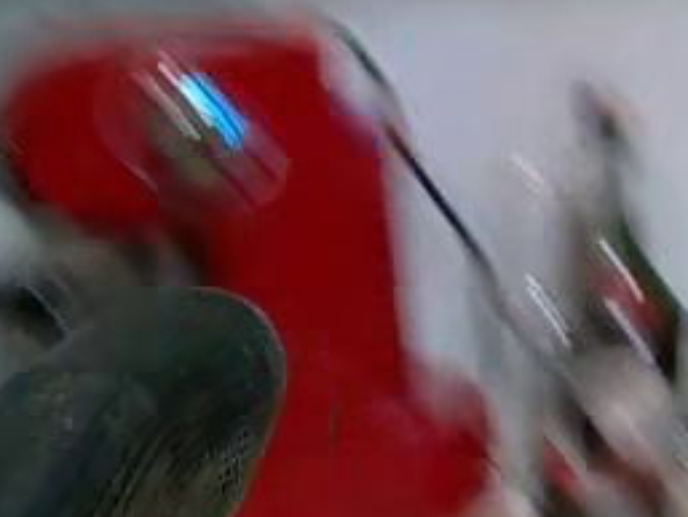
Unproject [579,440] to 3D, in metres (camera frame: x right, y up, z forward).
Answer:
(0.145, -0.113, 0.663)

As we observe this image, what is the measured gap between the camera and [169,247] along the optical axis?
1.842 feet

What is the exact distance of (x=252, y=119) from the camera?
55.7cm

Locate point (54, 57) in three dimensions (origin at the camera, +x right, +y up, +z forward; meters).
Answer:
(-0.142, 0.100, 0.571)

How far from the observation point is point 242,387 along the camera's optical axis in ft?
0.301

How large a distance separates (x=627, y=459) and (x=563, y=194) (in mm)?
173

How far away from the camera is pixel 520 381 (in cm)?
67.4

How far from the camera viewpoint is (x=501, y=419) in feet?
2.276

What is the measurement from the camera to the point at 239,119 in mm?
555

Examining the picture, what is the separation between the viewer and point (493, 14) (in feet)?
2.576

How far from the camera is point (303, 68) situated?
0.564 meters

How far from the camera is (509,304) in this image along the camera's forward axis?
657mm

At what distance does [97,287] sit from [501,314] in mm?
231

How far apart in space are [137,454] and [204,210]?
48.7 centimetres

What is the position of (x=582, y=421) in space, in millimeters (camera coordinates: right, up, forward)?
(146, -101, 661)

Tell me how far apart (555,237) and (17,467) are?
63.5 cm
